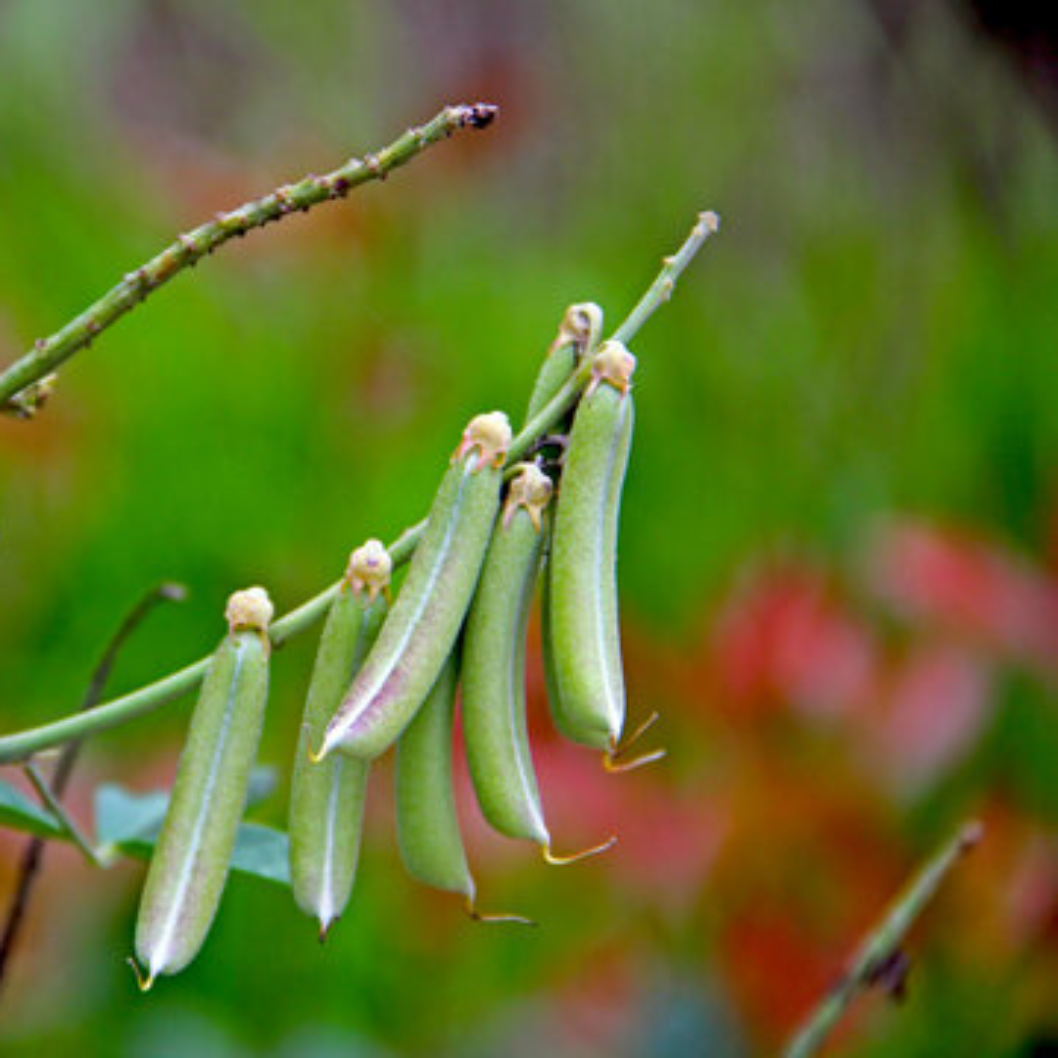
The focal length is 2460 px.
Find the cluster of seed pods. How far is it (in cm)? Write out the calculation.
Location: (424, 668)
Edges: (148, 980), (630, 357)
Size in pixels = sqrt((630 - 148)^2 + (980 - 357)^2) = 788 px
Physical size: about 7.6 cm
Depth = focal length * physical size / size in pixels = 2460 * 7.6 / 788 = 23.7 cm
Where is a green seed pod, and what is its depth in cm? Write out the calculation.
Location: (589, 559)
Edges: (580, 742), (603, 345)
Size in pixels = sqrt((603 - 580)^2 + (742 - 345)^2) = 398 px
Physical size: about 3.8 cm
Depth = focal length * physical size / size in pixels = 2460 * 3.8 / 398 = 23.5 cm
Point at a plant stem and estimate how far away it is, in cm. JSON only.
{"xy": [101, 712], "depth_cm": 24.3}
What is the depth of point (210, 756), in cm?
23.7
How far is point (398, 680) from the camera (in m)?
0.232
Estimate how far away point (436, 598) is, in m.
0.234
